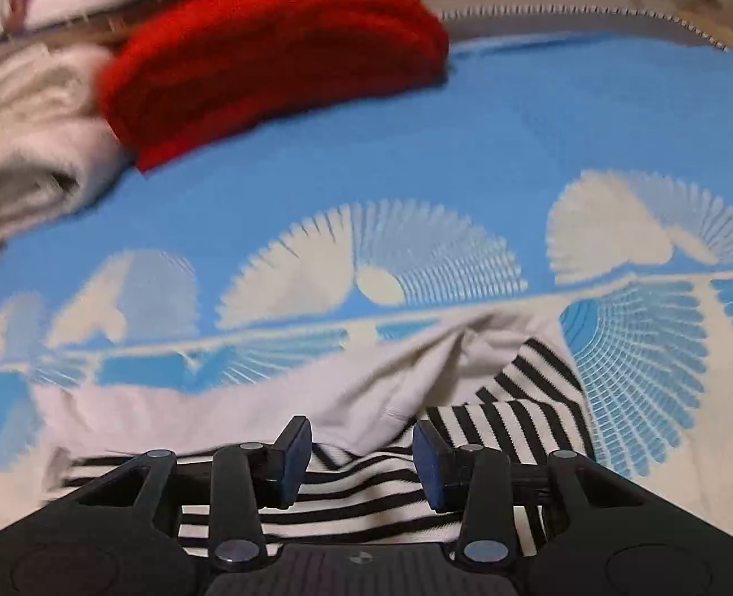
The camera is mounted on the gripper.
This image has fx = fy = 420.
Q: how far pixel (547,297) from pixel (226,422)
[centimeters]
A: Approximately 26 cm.
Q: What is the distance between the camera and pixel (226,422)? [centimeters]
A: Close to 27 cm.
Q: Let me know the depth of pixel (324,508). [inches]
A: I'd estimate 9 in.
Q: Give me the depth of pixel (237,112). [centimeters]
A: Close to 64 cm.
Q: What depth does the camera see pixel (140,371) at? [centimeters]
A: Somewhere near 37 cm.
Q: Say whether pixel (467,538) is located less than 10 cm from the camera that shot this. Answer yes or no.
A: Yes.
